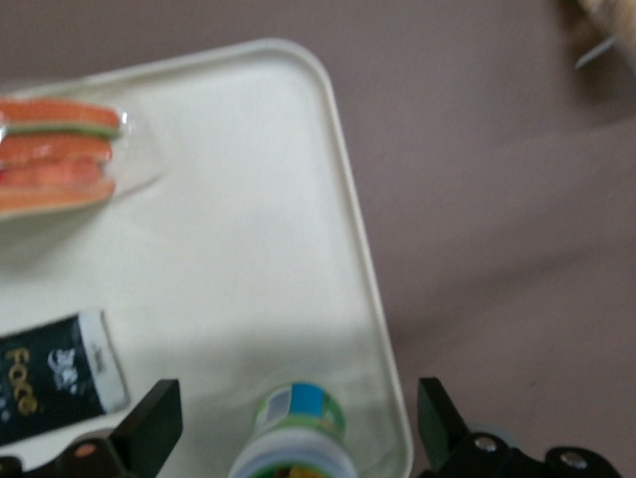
[INFO] the spot at pixel (66,381) or the spot at pixel (567,247) farther away: the spot at pixel (567,247)
[INFO] the spot at pixel (197,194) distance to camera: 9.2 in
[INFO] lens-to-spot at pixel (380,379) distance: 9.0 in
[INFO] the spot at pixel (619,145) distance to camera: 9.2 in
[INFO] the spot at pixel (631,419) / the spot at pixel (380,379) distance: 6.0 in
